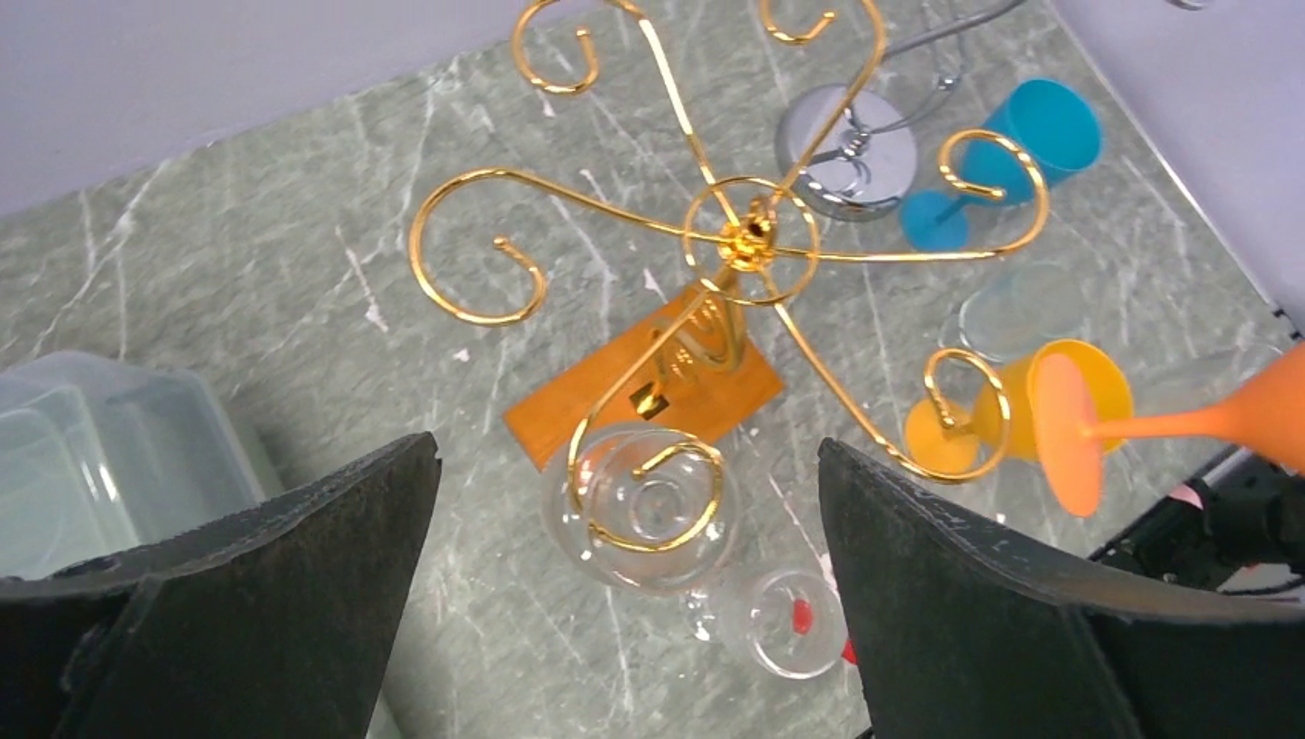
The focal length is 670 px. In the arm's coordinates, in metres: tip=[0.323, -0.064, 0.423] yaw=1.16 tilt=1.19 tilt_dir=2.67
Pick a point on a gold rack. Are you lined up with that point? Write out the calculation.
Gold rack: at (745, 242)
Going straight down, the gripper lands at: (594, 497)
Offset right in the picture ≈ 0.057 m
Offset up in the picture ≈ 0.102 m
Picture right, in the arm's axes = (cos(yaw), sin(yaw)) = (cos(1.16), sin(1.16)) = (0.399, 0.917)
Picture up, in the arm's axes = (-sin(yaw), cos(yaw)) = (-0.917, 0.399)
Move = offset right · picture right + offset up · picture up = 0.057 · (0.399, 0.917) + 0.102 · (-0.917, 0.399) = (-0.071, 0.093) m
New position = tip + move = (0.323, -0.064) + (-0.071, 0.093) = (0.252, 0.029) m
Distance to move = √((-0.071)² + 0.093²) = 0.117 m
Lined up (within 0.02 m)? 0.117 ≥ 0.02, so no
